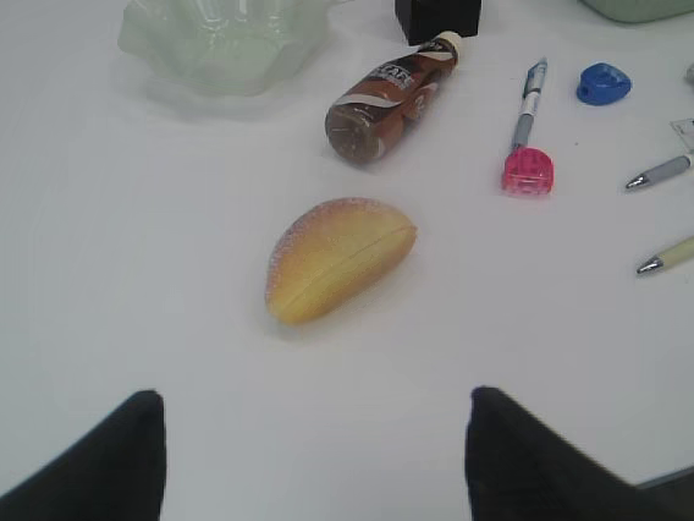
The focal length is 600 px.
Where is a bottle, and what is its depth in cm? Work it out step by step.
Pixel: (367, 121)
Edge pixels: (376, 68), (418, 118)
Apparent size = √((418 - 376)² + (118 - 68)²) = 65 px
Real size ≈ 5.4 cm
Depth = focal length · real size / apparent size = 600 · 5.4 / 65 = 49.8 cm
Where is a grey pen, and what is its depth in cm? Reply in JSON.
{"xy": [676, 165], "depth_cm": 47.0}
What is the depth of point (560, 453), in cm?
9.1
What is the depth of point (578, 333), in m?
0.397
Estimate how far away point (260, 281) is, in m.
0.448
